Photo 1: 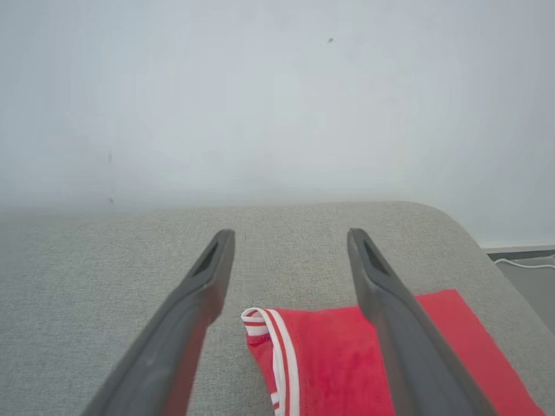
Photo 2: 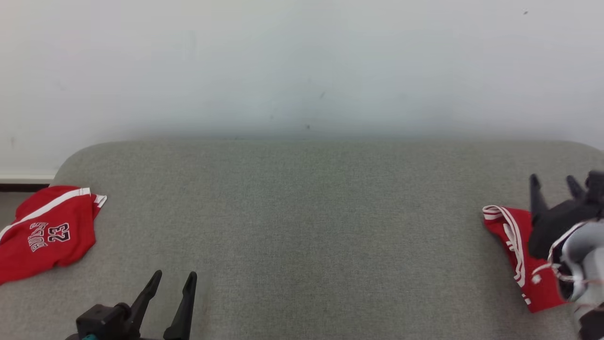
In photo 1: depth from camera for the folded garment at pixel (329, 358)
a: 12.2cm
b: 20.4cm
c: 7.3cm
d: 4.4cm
b: 20.4cm
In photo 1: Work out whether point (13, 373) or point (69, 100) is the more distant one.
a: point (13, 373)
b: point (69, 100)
b: point (69, 100)
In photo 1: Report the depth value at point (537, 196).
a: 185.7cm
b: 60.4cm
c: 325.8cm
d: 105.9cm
b: 60.4cm
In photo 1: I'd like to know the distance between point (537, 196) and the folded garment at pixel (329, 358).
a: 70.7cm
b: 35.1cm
a: 70.7cm
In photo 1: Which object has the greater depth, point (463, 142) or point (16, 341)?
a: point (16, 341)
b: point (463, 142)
b: point (463, 142)
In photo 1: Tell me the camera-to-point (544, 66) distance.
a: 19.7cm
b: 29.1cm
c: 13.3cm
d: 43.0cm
d: 43.0cm
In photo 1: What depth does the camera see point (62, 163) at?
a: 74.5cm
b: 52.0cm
b: 52.0cm
